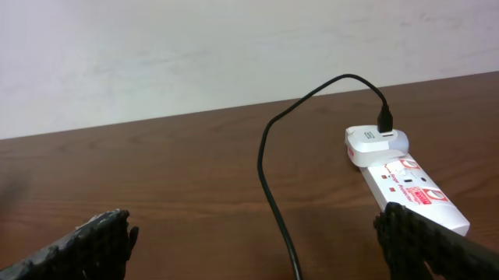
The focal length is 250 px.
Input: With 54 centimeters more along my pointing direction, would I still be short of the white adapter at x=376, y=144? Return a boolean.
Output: false
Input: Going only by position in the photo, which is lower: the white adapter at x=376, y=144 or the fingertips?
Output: the fingertips
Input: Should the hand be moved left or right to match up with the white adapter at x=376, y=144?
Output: right
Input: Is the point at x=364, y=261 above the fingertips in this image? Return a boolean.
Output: false
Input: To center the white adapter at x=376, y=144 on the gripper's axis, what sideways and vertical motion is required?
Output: right: 16.3 centimeters, down: 6.8 centimeters
